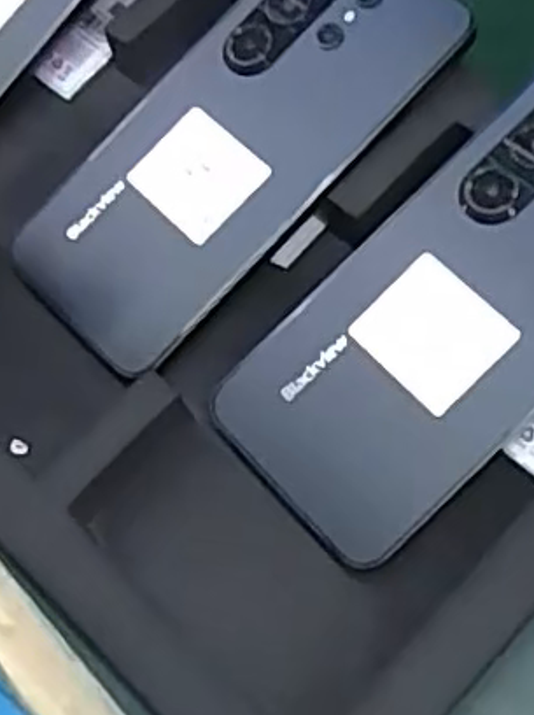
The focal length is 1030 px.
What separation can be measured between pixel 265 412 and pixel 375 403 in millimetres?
35

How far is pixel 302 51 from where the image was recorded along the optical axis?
358 mm

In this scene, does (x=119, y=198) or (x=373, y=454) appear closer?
(x=373, y=454)

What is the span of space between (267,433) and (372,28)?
14.5 cm

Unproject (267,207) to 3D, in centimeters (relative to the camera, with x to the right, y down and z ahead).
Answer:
(0.0, -5.0, 34.4)

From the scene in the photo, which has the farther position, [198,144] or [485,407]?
[198,144]

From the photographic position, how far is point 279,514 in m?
0.315

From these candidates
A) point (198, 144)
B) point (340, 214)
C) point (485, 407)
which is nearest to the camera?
point (485, 407)

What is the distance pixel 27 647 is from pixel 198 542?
6.6 centimetres

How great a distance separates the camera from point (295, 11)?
1.186 ft

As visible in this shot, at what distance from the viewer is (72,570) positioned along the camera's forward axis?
30.1cm

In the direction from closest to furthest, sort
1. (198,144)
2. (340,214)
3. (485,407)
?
1. (485,407)
2. (340,214)
3. (198,144)

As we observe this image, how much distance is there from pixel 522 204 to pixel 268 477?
116 mm

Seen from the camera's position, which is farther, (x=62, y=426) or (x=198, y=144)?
(x=198, y=144)

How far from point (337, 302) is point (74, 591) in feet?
0.390

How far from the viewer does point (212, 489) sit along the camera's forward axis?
1.068 ft

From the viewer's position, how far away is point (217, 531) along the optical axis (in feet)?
1.045

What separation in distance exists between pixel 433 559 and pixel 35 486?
12.2 centimetres

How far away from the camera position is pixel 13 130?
39.7 cm

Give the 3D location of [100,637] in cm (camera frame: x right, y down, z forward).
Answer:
(-4.7, 8.0, 29.2)

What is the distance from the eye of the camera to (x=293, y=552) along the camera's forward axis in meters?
0.311

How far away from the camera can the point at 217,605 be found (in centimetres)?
30.7

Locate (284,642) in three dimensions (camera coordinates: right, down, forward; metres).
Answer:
(0.005, 0.084, 0.301)
